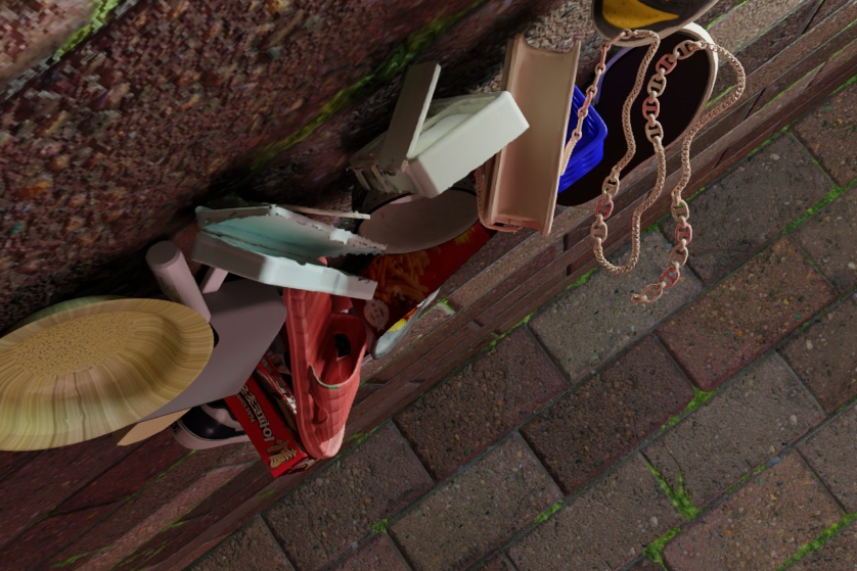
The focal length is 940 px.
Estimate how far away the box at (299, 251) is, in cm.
71.9
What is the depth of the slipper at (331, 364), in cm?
92.6
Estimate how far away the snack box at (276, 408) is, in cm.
101.5
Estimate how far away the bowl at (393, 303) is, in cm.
105.4
